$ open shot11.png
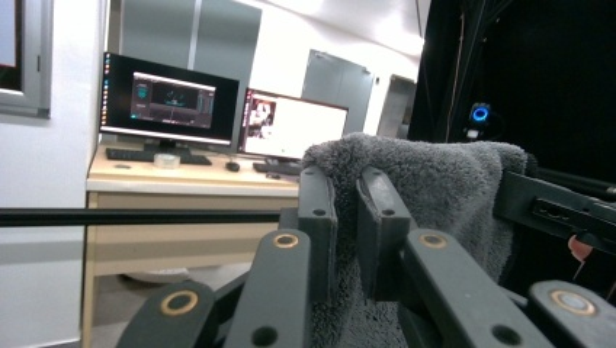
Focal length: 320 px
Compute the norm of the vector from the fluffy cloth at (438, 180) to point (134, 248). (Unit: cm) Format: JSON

{"answer_cm": 137.8}

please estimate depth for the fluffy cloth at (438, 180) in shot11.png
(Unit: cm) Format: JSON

{"answer_cm": 13.5}

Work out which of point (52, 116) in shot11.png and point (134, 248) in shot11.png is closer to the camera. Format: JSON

{"answer": "point (52, 116) in shot11.png"}

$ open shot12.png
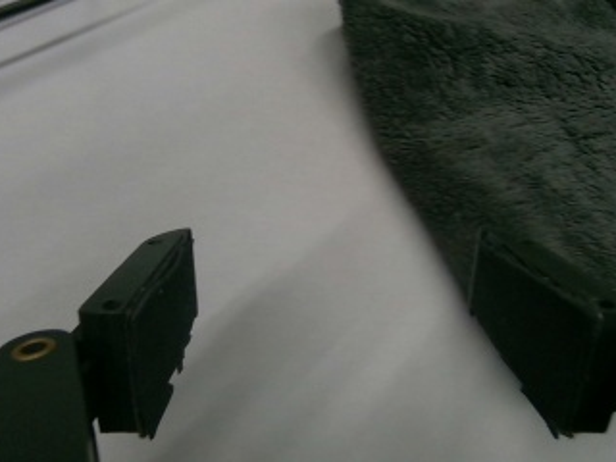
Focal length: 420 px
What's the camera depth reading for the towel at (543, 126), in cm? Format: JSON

{"answer_cm": 17.9}

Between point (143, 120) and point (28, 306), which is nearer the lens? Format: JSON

{"answer": "point (28, 306)"}

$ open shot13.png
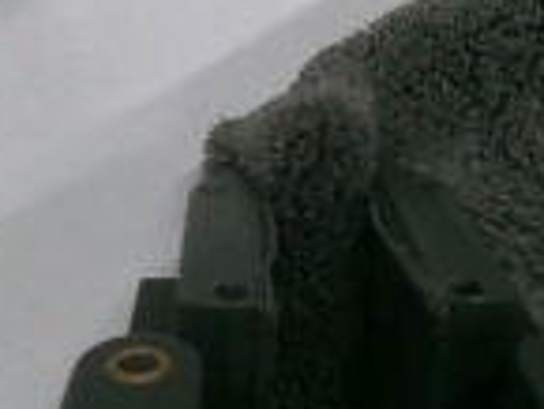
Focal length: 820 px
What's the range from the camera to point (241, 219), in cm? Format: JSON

{"answer_cm": 8.8}

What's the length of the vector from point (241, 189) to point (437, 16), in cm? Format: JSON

{"answer_cm": 3.3}

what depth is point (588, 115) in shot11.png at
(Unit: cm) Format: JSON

{"answer_cm": 110.2}

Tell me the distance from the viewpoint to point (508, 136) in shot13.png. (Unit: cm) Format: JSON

{"answer_cm": 10.4}

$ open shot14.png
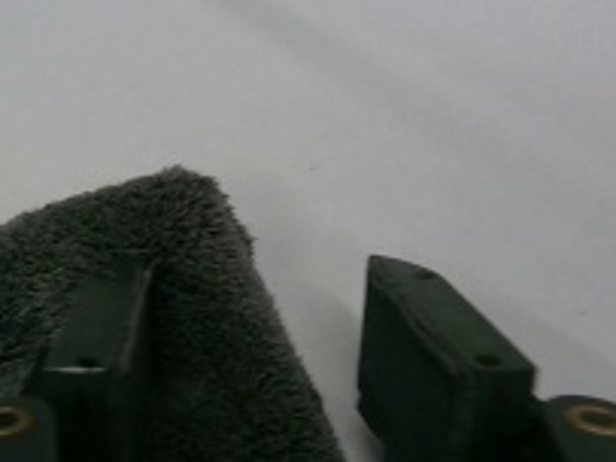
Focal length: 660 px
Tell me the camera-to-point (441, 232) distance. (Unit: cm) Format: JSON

{"answer_cm": 13.1}

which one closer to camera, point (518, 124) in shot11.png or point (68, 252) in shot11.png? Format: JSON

{"answer": "point (68, 252) in shot11.png"}

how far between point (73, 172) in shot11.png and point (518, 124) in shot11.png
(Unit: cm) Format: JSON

{"answer_cm": 169.6}

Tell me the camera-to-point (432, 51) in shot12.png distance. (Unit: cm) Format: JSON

{"answer_cm": 17.3}

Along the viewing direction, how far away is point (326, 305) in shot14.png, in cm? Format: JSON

{"answer_cm": 12.4}

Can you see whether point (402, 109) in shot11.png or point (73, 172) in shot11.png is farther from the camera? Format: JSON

{"answer": "point (402, 109) in shot11.png"}

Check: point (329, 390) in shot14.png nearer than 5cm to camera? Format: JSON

{"answer": false}

